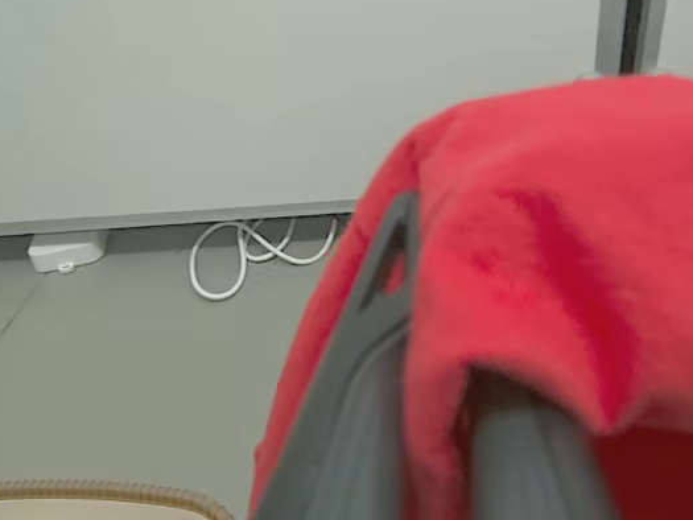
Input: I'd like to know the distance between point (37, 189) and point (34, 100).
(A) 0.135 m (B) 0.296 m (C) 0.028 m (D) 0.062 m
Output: (A) 0.135 m
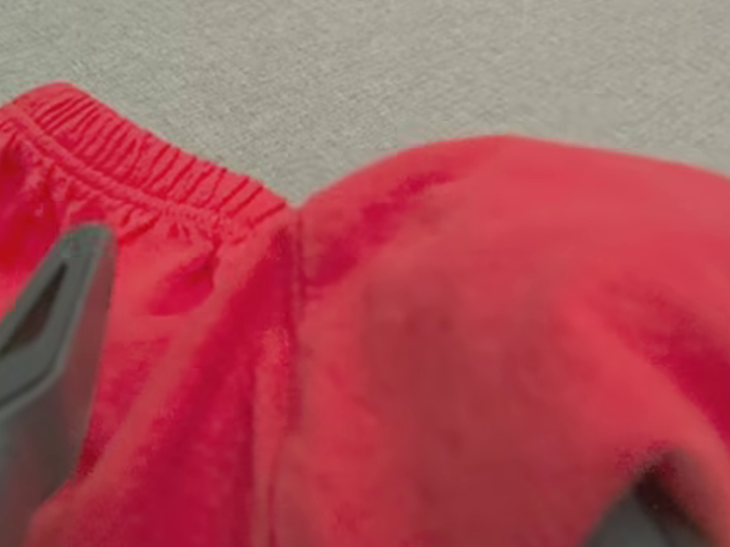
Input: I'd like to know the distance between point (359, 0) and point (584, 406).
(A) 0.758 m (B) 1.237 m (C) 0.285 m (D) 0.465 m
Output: (C) 0.285 m
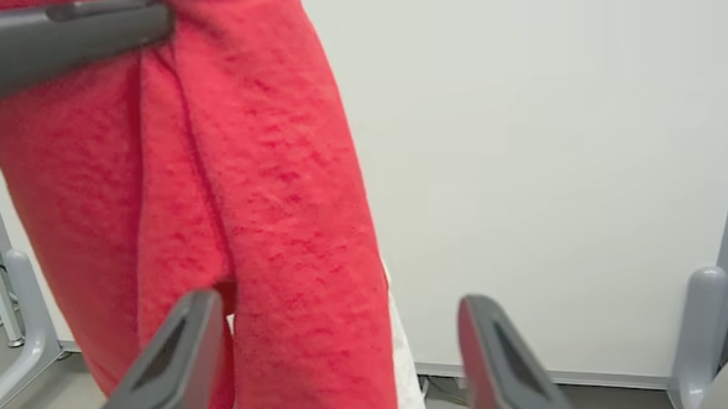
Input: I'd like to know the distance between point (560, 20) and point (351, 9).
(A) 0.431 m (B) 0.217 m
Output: (B) 0.217 m
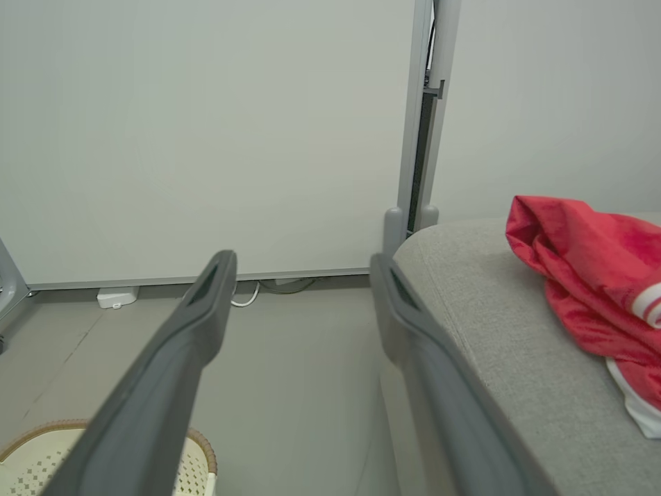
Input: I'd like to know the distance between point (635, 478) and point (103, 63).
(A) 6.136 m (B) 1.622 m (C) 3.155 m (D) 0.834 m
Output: (D) 0.834 m
